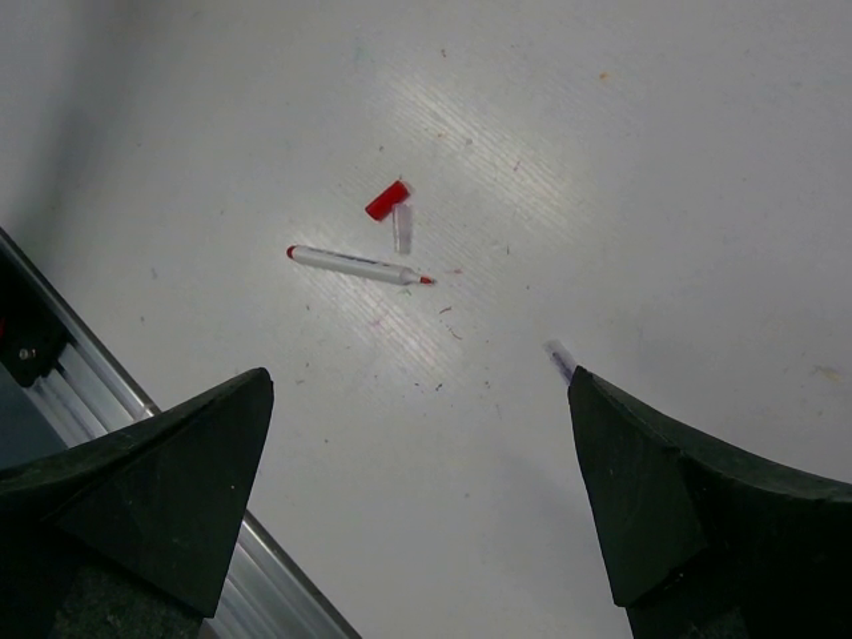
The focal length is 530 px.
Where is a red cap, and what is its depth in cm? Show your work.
Position in the image: (394, 193)
Opposite edges: (370, 216), (405, 186)
Apparent span = sqrt((405 - 370)^2 + (216 - 186)^2) = 46 px
Real span ≈ 3.2 cm
Depth = focal length * real span / apparent span = 530 * 3.2 / 46 = 36.9 cm
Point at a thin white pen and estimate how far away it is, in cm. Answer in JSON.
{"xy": [329, 260], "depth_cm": 37.2}
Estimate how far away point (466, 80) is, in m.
0.348
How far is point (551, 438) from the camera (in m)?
0.332
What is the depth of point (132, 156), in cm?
44.1
